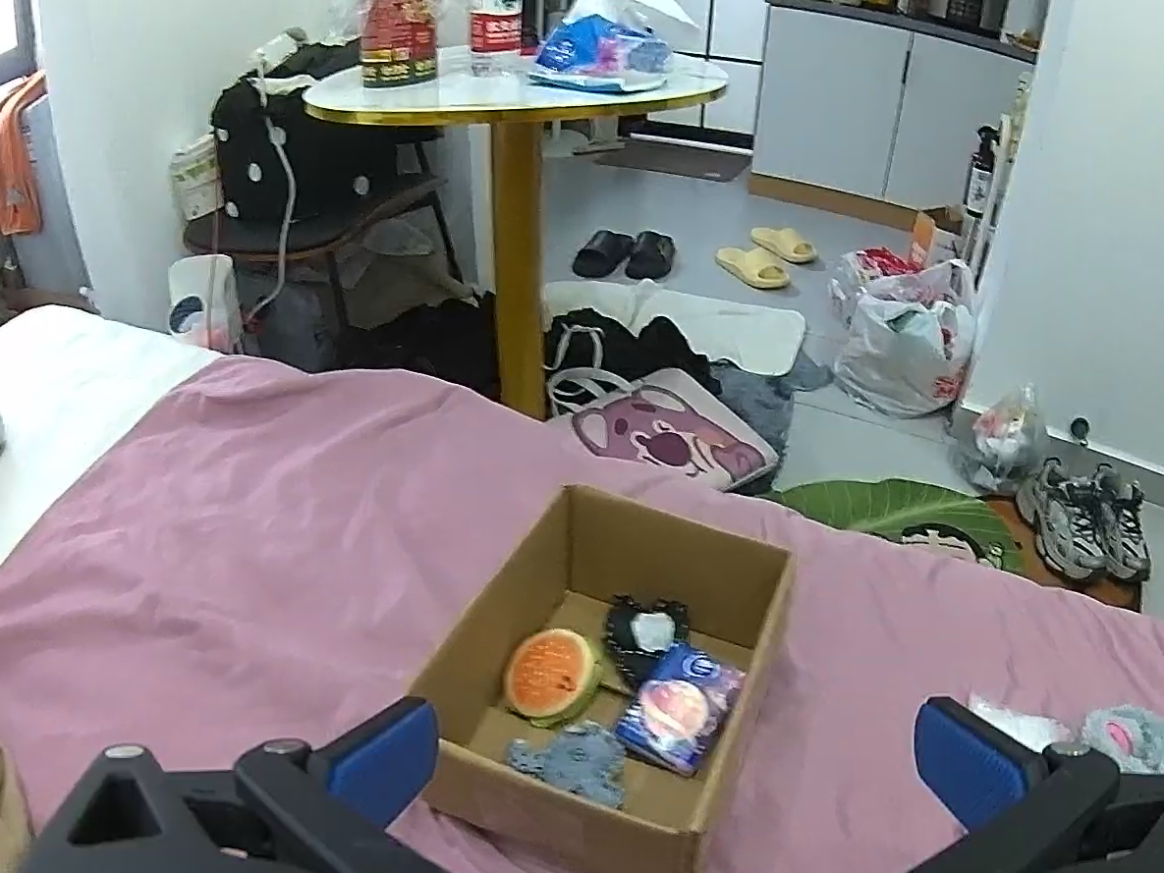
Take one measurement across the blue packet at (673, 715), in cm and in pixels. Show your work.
Real size: about 7.1 cm
Opposite edges: (649, 759), (707, 655)
Size in the image = sqrt((707 - 649)^2 + (759 - 655)^2) = 119 px
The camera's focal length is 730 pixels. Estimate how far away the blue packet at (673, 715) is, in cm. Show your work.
Distance from the camera = focal length * real size / size in the image = 730 * 7.1 / 119 = 43.6 cm
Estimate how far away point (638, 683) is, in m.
0.440
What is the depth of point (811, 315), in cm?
175.7
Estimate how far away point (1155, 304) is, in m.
1.133
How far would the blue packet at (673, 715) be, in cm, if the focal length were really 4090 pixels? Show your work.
Distance from the camera = focal length * real size / size in the image = 4090 * 7.1 / 119 = 244.0 cm
